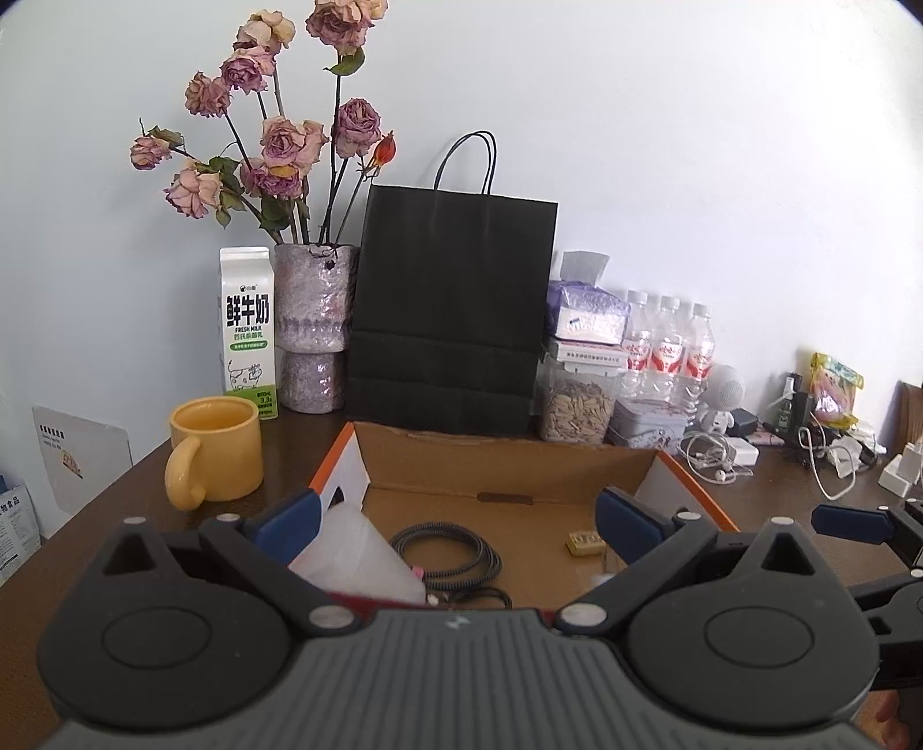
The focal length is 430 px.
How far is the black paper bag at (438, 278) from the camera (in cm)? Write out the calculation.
Actual span: about 24.6 cm
Endpoints: (358, 269), (546, 291)
Span in pixels = sqrt((546 - 358)^2 + (291 - 269)^2) = 189 px
Distance = focal length * actual span / span in pixels = 430 * 24.6 / 189 = 56.0 cm
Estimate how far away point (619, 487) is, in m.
0.44
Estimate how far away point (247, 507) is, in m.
0.36
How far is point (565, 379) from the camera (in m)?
0.57
